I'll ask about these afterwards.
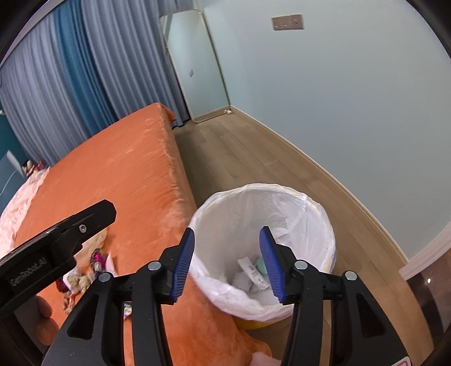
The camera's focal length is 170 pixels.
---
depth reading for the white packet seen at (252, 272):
42.6 cm
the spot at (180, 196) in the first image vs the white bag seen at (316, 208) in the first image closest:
the white bag seen at (316, 208) in the first image
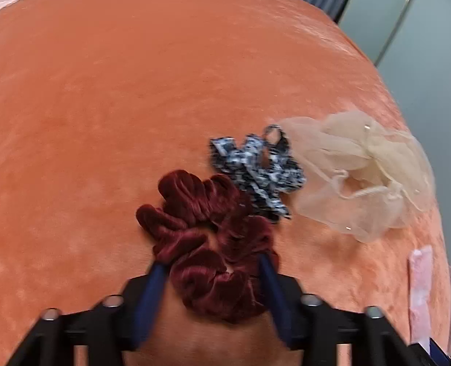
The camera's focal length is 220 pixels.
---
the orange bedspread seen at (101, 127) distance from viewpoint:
14.7 cm
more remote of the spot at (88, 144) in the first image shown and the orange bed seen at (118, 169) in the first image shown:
the spot at (88, 144) in the first image shown
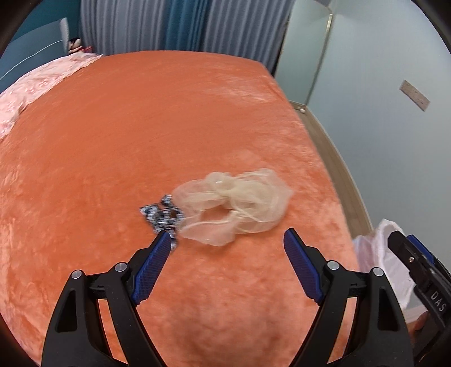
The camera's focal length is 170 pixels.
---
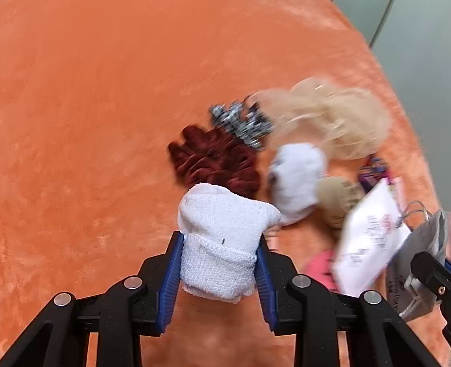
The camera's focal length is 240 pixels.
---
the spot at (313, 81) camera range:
25.0 cm
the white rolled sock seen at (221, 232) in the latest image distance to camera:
10.3 cm
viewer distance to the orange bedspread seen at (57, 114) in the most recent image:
22.2 cm
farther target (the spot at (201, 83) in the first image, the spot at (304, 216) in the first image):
the spot at (201, 83) in the first image
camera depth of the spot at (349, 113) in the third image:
111.6 cm
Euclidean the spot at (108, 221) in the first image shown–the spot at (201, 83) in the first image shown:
207.6 cm
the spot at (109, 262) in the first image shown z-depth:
30.5 cm
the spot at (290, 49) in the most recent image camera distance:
38.8 cm
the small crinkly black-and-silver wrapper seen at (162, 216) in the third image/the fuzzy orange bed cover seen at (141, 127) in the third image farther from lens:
the fuzzy orange bed cover
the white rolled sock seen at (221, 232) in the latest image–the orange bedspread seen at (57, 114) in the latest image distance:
24.6 cm
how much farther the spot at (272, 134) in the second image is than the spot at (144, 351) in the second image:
9.6 cm
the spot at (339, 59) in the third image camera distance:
109.1 cm
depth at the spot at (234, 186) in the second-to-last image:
25.1 cm
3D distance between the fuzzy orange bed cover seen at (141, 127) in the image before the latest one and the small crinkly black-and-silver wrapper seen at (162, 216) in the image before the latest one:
26.3 cm
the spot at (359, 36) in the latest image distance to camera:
56.6 cm
